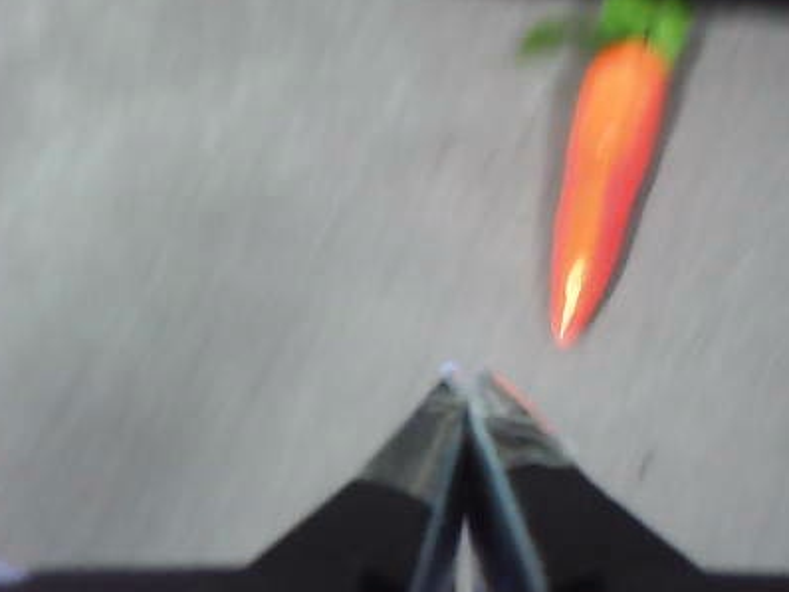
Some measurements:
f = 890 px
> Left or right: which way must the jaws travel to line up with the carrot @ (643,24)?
In this image, the carrot @ (643,24) sits on the gripper's right.
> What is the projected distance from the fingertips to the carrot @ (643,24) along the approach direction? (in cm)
In the gripper's forward direction, the gap from the tips to the carrot @ (643,24) measures 32.0 cm.
